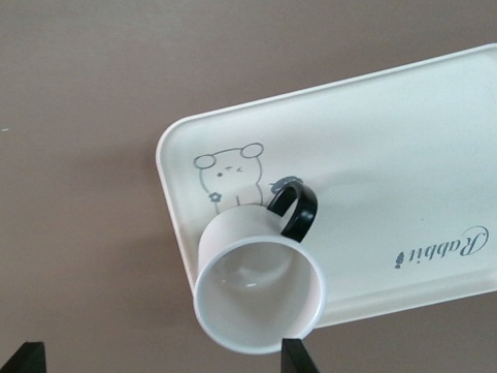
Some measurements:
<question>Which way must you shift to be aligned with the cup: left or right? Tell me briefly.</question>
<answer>Pretty sure it's right.</answer>
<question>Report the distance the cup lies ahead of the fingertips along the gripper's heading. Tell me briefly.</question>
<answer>Roughly 20.2 cm.</answer>
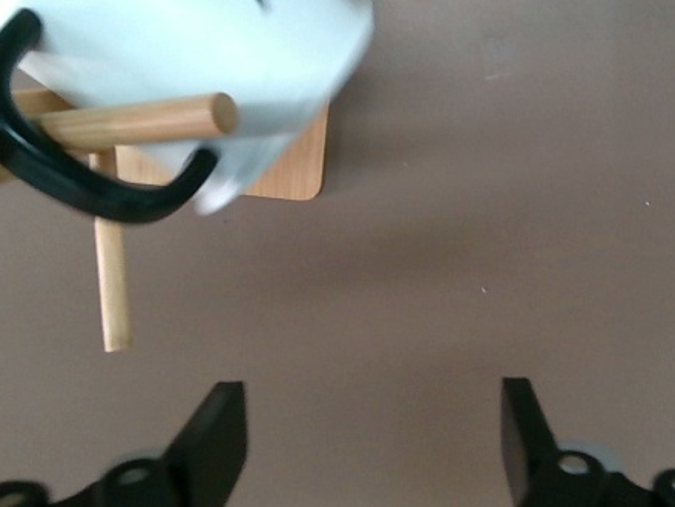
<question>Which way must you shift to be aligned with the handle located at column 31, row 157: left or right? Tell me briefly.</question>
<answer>Pretty sure it's left.</answer>
